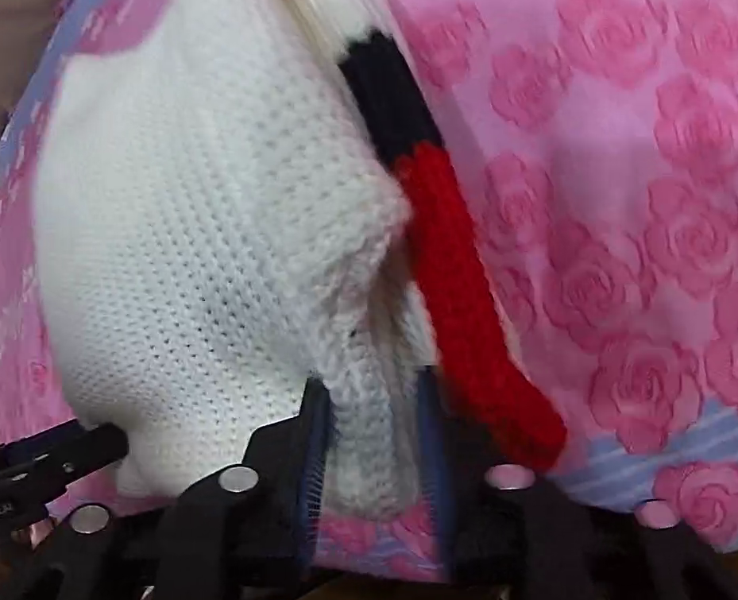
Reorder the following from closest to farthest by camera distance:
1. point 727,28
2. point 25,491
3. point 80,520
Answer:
point 80,520 < point 727,28 < point 25,491

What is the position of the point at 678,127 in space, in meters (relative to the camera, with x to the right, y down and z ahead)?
(0.087, -0.047, 0.112)

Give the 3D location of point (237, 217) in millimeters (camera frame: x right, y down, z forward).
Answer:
(-33, -20, 118)

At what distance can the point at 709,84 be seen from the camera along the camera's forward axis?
10.4 centimetres

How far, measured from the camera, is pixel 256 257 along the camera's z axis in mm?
116

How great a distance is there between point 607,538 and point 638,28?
140 millimetres

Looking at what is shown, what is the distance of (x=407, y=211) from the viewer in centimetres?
11.5

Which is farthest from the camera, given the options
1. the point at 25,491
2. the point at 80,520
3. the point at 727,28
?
the point at 25,491

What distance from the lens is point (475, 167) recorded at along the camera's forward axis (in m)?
0.151

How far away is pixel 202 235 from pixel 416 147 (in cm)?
6.4

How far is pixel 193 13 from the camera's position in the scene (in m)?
0.135

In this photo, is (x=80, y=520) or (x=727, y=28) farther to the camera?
(x=727, y=28)

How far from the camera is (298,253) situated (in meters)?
0.111

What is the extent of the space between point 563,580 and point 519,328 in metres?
0.092

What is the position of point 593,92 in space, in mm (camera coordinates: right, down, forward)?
(68, -61, 127)

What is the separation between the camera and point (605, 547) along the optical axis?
0.215 ft

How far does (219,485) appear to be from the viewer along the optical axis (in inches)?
3.03

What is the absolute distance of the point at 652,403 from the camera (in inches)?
4.49

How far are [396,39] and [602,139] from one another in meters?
0.078

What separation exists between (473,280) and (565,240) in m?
0.032

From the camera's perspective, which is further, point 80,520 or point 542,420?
point 542,420

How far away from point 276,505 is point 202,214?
0.264 ft
